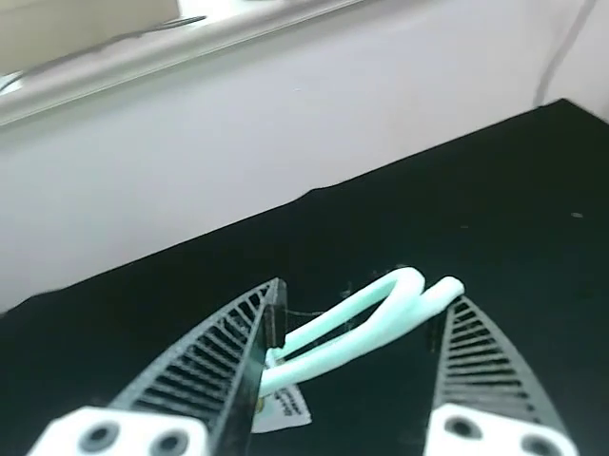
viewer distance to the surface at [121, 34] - 0.408 m
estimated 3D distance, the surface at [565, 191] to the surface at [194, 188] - 0.441 m
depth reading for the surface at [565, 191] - 0.493 m
